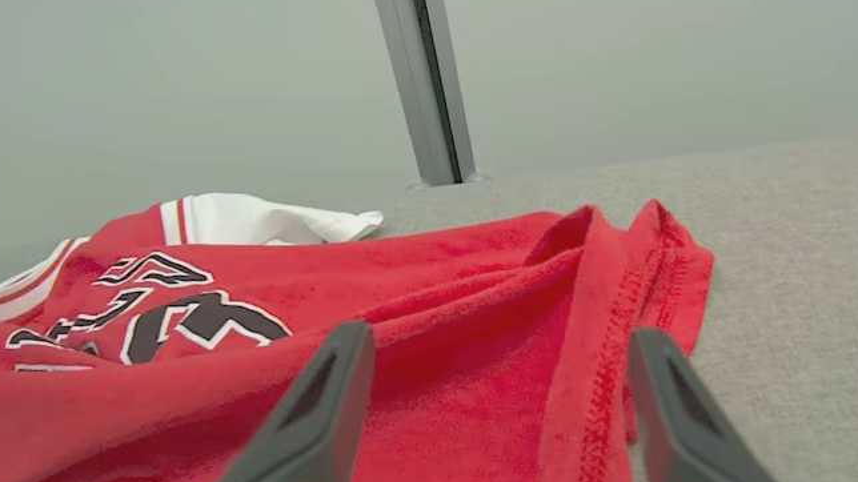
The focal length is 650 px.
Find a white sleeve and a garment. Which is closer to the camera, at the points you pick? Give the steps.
White sleeve: at (219, 217), depth ≈ 35.7 cm
Garment: at (69, 390), depth ≈ 21.2 cm
Depths: 21.2 < 35.7
Closer to the camera: garment
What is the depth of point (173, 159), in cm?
74.3
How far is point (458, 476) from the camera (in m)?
0.189
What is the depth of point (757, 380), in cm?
23.1
